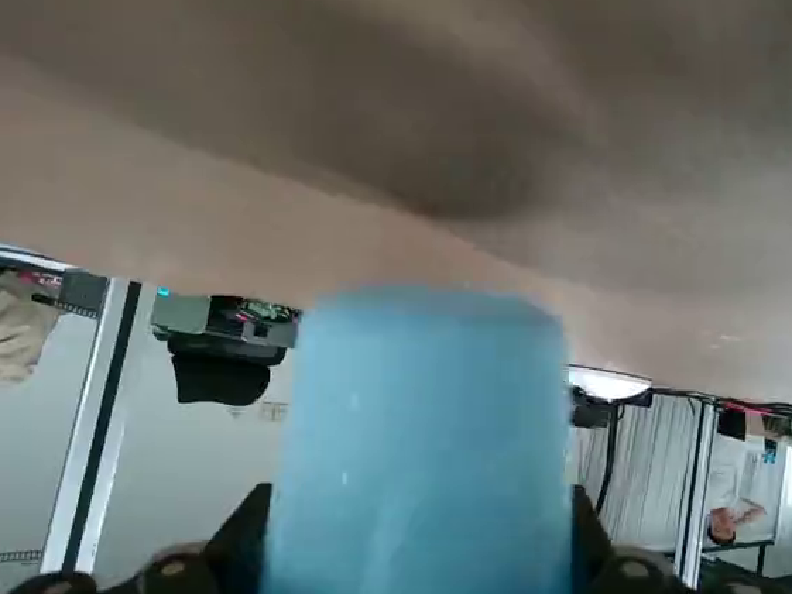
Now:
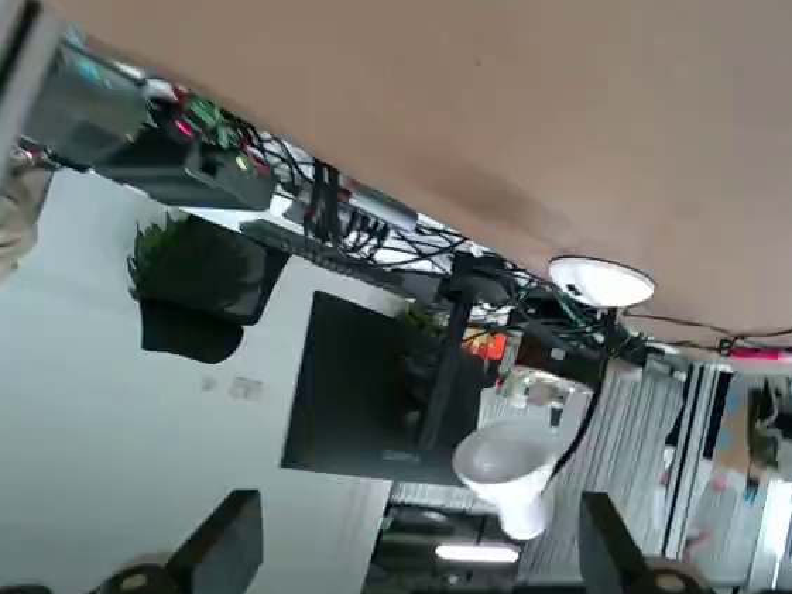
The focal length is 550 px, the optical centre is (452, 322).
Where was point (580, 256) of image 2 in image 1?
[583, 365]
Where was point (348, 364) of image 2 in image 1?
hidden
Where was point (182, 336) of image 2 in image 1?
[215, 384]
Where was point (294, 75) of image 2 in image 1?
hidden
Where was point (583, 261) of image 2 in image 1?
[586, 371]
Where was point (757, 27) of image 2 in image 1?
[693, 360]
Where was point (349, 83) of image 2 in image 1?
hidden
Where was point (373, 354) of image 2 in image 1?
hidden
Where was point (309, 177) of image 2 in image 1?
hidden
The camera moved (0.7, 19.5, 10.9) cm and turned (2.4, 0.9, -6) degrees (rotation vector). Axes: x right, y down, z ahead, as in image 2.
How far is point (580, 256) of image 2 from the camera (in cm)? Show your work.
Match in image 1: (583, 365)
Lens distortion: small
With the camera's turn undone = (583, 365) rotated by (-2.4, -0.9, 6) degrees = (568, 401)
Disparity in y = 401 - 256 = 145 px
Pixels from centre = 401 - 322 = 79 px
Depth = (focal length * move down - pixels from centre * move ahead) / disparity = (550 * 19.5 - 79 * 10.9) / 145 = (10725 - 861.1) / 145 = 9863.9 / 145 = 68.0 cm
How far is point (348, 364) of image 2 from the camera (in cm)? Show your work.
Match in image 1: hidden, so can't triangulate
Depth ≈ 103.5 cm
